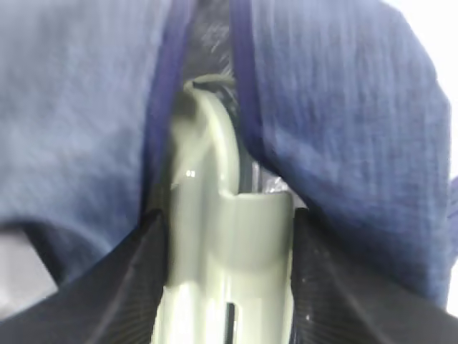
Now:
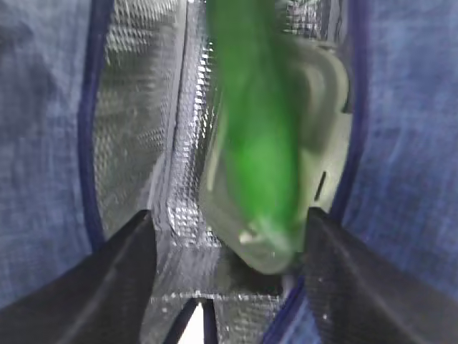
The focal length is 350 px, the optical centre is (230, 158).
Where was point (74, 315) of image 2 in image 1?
on the gripper
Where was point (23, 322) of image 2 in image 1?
on the gripper
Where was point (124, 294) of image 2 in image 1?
on the gripper
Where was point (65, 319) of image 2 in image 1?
on the gripper
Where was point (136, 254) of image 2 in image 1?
on the gripper
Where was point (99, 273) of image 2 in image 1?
on the gripper
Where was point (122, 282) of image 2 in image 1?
on the gripper
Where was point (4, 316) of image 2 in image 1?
on the gripper
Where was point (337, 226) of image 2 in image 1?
on the gripper
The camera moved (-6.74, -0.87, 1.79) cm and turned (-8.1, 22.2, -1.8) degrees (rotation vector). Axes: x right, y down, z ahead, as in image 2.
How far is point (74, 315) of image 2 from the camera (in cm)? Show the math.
In image 1: it moves with the camera, so can't triangulate
Depth by eye ≈ 6.5 cm
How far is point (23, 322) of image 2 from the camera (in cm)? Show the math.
In image 1: it moves with the camera, so can't triangulate
Depth by eye ≈ 6.2 cm
